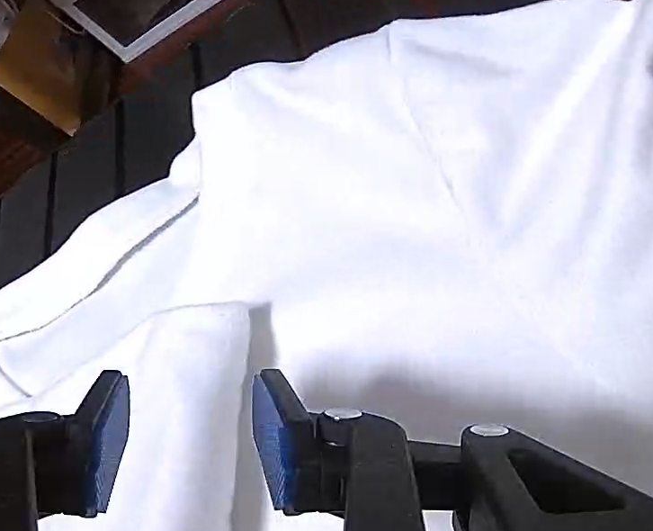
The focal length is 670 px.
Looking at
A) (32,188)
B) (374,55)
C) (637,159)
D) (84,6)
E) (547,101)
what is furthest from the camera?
(84,6)

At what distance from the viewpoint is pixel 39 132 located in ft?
3.644

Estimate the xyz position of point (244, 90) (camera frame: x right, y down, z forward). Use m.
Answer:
(-0.034, -0.074, 0.275)

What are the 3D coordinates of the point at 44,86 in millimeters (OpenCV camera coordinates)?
(-537, -346, 1181)

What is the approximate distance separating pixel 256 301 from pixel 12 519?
17.4cm

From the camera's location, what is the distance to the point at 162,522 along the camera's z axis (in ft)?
0.667

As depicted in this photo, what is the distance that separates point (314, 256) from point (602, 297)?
10.1 cm

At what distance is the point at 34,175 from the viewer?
0.397m

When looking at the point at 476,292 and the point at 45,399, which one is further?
the point at 45,399

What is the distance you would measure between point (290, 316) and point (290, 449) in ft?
0.394

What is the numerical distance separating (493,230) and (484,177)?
0.018 m

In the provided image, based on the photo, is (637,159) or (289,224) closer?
(637,159)

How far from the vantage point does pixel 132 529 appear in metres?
0.207

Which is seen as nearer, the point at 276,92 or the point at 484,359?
the point at 484,359

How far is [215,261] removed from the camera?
0.261m

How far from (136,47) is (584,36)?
1.318m

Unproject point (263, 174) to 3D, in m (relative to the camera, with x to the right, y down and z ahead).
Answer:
(-0.024, -0.036, 0.260)

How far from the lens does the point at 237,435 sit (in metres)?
0.214

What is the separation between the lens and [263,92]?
26.8 centimetres

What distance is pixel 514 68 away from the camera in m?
0.207

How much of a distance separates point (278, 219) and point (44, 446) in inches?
6.42

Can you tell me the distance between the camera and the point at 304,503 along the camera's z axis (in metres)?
0.105

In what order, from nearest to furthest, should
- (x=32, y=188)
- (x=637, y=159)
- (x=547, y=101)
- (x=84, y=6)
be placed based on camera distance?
(x=637, y=159), (x=547, y=101), (x=32, y=188), (x=84, y=6)
